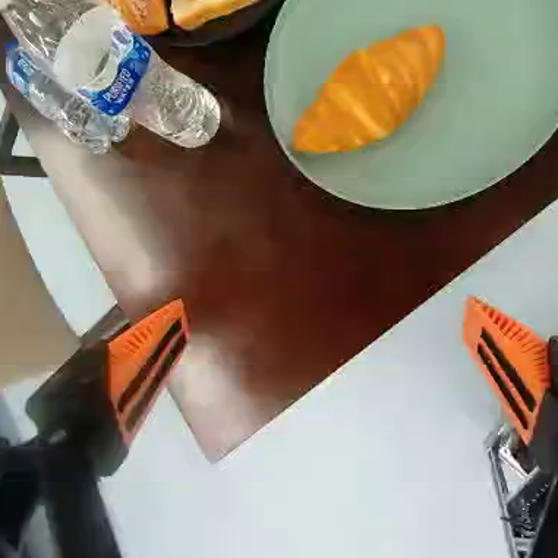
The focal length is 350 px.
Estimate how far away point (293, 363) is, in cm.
31.4
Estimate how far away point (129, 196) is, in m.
0.387
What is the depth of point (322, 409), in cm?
102.5
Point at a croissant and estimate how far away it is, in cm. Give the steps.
Position in the image: (374, 91)
Opposite edges: (321, 153), (428, 25)
Size in pixels = sqrt((428 - 321)^2 + (153 - 25)^2) = 167 px
Real size: about 12.6 cm
Distance from the camera = focal length * real size / size in pixels = 350 * 12.6 / 167 = 26.4 cm
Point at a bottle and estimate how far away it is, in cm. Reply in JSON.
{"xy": [73, 37], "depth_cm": 22.3}
